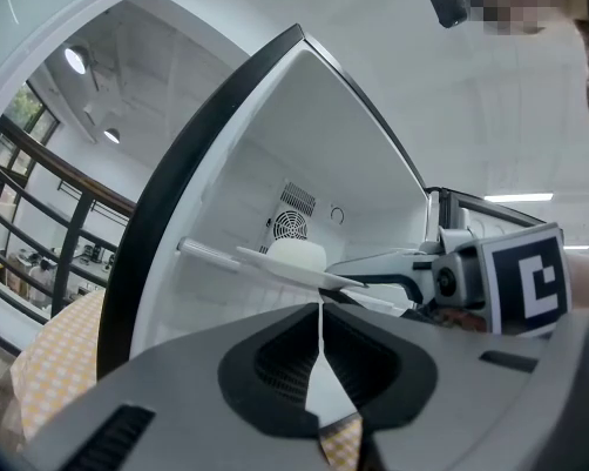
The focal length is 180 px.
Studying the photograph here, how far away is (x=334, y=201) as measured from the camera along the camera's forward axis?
43.4 cm

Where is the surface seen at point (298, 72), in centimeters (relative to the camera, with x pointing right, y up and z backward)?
(0.0, 19.2, -16.1)

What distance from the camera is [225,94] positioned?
3.88 inches

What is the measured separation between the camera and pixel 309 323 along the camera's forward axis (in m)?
0.10

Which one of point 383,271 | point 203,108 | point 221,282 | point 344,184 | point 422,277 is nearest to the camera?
point 203,108

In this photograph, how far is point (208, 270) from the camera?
0.29 metres

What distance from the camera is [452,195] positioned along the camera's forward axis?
0.27 m

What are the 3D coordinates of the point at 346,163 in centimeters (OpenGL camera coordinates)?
(9.5, 13.2, -30.0)

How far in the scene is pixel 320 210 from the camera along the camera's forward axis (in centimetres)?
41.4

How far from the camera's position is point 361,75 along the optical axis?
1.62 meters

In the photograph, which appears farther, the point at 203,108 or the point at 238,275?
the point at 238,275

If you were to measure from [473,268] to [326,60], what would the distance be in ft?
0.80

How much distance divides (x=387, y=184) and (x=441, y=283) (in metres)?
0.28

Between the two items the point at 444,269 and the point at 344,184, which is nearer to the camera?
the point at 444,269

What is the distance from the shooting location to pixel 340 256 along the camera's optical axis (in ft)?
1.47

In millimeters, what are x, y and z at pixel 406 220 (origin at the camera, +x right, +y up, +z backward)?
(239, 30, -334)

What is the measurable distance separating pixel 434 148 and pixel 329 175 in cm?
318.3

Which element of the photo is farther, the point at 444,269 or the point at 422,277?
the point at 422,277

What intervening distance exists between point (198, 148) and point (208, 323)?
0.30 meters

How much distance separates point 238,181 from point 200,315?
0.24 m

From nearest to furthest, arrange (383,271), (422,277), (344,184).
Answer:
(422,277), (383,271), (344,184)

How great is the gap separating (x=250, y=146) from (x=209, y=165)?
0.831ft

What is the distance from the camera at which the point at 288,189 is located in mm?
364
